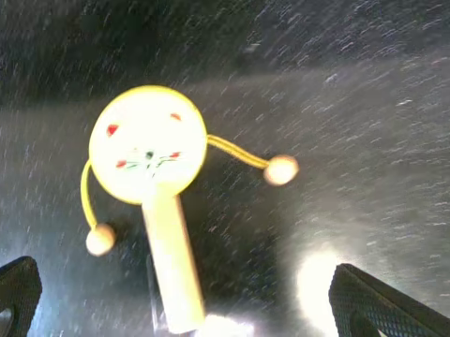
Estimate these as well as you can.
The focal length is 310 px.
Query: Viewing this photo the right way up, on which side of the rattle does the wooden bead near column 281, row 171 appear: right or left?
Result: right
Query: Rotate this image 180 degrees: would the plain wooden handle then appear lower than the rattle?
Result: no
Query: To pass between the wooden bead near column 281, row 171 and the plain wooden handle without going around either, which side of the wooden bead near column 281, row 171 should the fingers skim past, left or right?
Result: left
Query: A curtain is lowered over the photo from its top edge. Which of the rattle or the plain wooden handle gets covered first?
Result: the rattle
